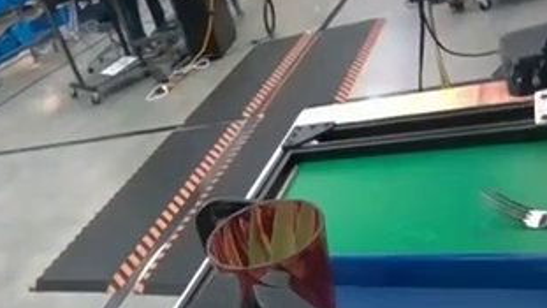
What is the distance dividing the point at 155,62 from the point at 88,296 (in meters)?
2.920

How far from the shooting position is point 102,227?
8.955 feet

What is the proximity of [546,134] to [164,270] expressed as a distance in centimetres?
181.9

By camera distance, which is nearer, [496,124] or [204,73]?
[496,124]

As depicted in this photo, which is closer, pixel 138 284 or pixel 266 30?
pixel 138 284

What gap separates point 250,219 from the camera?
1.525ft

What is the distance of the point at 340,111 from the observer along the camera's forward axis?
0.865 m

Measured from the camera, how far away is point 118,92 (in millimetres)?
4784

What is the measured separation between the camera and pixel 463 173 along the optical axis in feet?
2.101

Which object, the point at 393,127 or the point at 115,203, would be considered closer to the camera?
the point at 393,127

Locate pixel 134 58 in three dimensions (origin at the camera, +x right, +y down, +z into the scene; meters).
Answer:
(-1.201, -0.815, 4.852)

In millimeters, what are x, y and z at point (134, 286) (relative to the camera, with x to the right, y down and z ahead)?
(-556, 527, 2198)

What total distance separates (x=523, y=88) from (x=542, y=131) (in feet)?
0.824

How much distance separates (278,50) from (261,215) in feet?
13.029

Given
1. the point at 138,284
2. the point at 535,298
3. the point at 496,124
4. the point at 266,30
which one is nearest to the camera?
the point at 535,298

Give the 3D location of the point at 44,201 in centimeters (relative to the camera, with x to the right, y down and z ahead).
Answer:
(-135.1, 27.6, 320.6)

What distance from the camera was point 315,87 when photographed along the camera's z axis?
348.1 centimetres

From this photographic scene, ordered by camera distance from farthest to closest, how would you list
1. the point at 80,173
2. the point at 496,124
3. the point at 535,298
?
the point at 80,173
the point at 496,124
the point at 535,298

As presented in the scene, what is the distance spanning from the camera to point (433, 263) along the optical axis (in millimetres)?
489

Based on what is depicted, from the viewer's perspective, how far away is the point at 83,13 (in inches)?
191.12

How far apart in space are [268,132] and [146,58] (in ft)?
6.969

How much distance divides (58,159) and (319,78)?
181.7cm

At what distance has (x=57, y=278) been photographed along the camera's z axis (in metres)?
2.420
